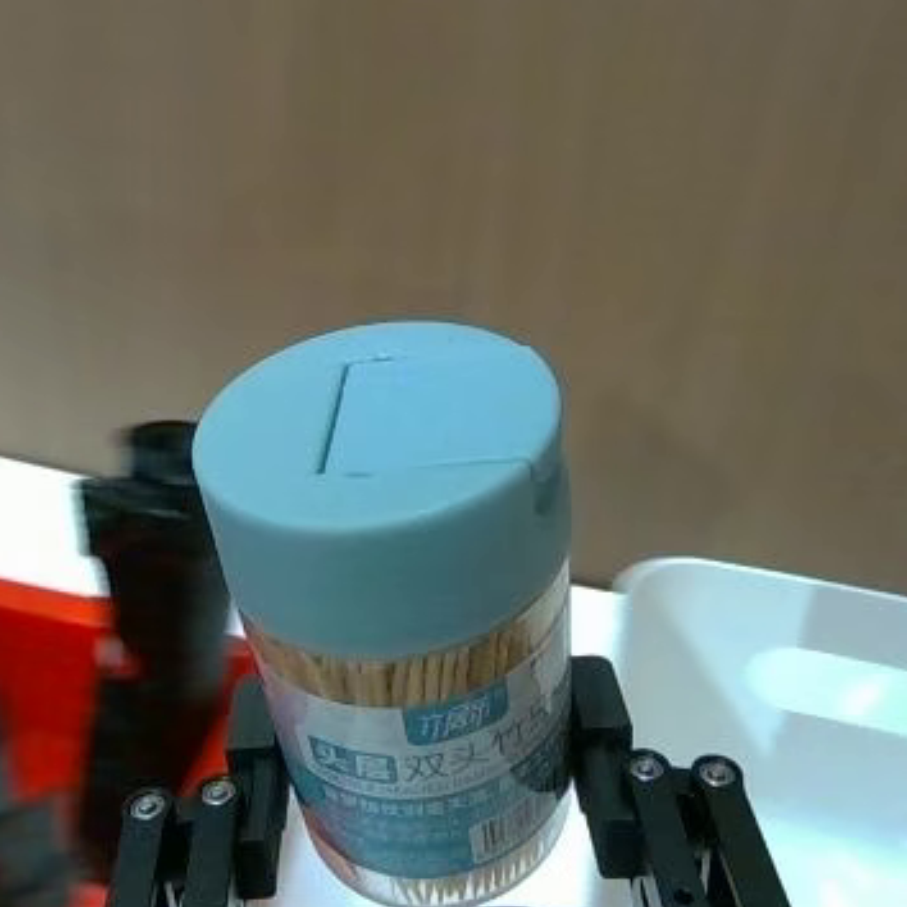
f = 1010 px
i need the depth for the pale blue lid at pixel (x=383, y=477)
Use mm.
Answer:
About 112 mm.
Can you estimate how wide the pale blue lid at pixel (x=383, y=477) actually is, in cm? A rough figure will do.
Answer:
About 4 cm.
